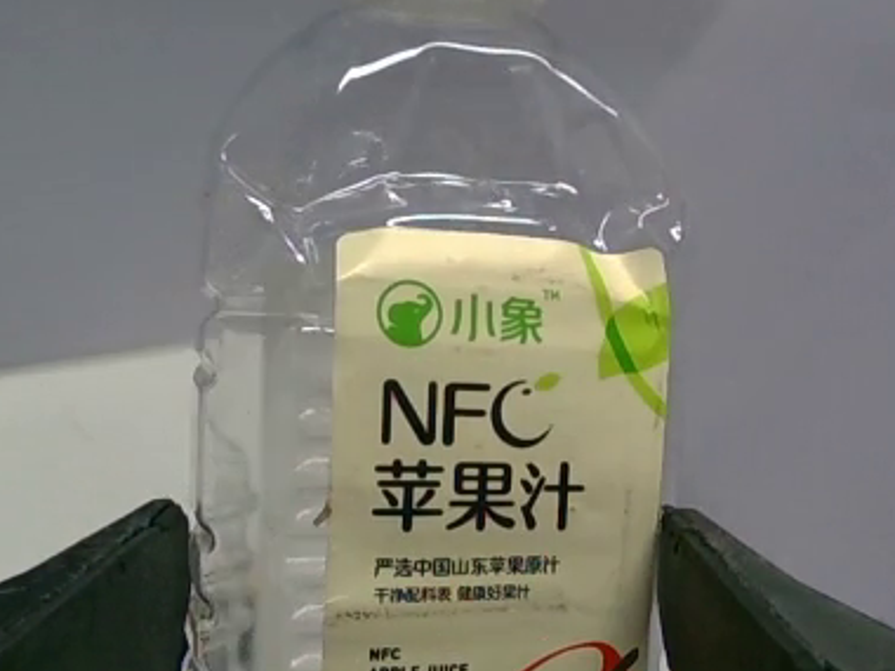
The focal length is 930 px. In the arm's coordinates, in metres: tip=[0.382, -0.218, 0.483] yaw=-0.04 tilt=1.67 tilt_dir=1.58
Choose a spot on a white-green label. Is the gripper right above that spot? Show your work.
White-green label: pixel (502, 361)
Spot straight below the gripper: (422, 527)
Error right in the image ≈ -0.005 m (as if seen from straight overhead; perspective puts the point's pixel right of the landing spot)
Error up in the image ≈ 0.002 m
Image right, in the arm's axes = (cos(yaw), sin(yaw)) = (cos(-0.04), sin(-0.04)) = (0.999, -0.040)
Image up, in the arm's axes = (-sin(yaw), cos(yaw)) = (0.040, 0.999)
Move = error right * image right + error up * image up = -0.005 * (0.999, -0.040) + 0.002 * (0.040, 0.999) = (-0.005, 0.002) m
New position = tip + move = (0.382, -0.218) + (-0.005, 0.002) = (0.377, -0.216) m
Distance to move = sqrt((-0.005)^2 + 0.002^2) = 0.005 m
Lined up (within 0.02 m)? 0.005 < 0.02, so yes
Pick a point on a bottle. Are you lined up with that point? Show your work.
Bottle: pixel (451, 220)
Spot straight below the gripper: (422, 527)
Error right in the image ≈ -0.018 m (as if seen from straight overhead; perspective puts the point's pixel right of the landing spot)
Error up in the image ≈ 0.018 m
Image right, in the arm's axes = (cos(yaw), sin(yaw)) = (cos(-0.04), sin(-0.04)) = (0.999, -0.040)
Image up, in the arm's axes = (-sin(yaw), cos(yaw)) = (0.040, 0.999)
Move = error right * image right + error up * image up = -0.018 * (0.999, -0.040) + 0.018 * (0.040, 0.999) = (-0.017, 0.019) m
New position = tip + move = (0.382, -0.218) + (-0.017, 0.019) = (0.365, -0.199) m
Distance to move = sqrt((-0.017)^2 + 0.019^2) = 0.025 m
Lined up (within 0.02 m)? 0.025 >= 0.02, so no
